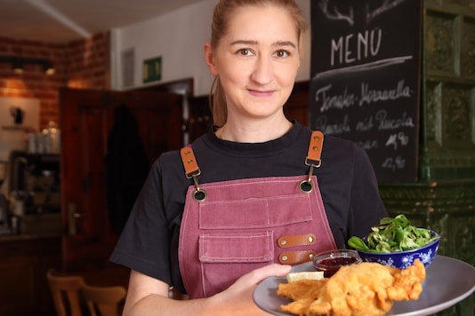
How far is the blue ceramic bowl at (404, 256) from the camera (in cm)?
128.5
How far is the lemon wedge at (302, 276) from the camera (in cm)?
120.5
